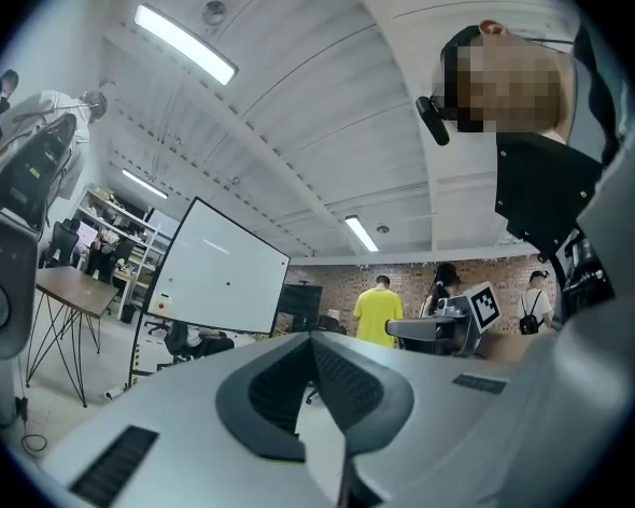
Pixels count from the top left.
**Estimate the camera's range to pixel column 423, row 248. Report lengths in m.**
It's 3.68 m away.

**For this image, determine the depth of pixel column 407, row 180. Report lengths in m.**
That's 2.17 m.

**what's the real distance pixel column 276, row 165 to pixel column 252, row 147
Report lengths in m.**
Best guess: 0.43 m.

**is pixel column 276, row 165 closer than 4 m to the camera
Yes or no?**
yes

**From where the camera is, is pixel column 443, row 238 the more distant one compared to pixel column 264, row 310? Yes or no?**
yes

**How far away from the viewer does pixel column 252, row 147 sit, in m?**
Depth: 1.88 m.

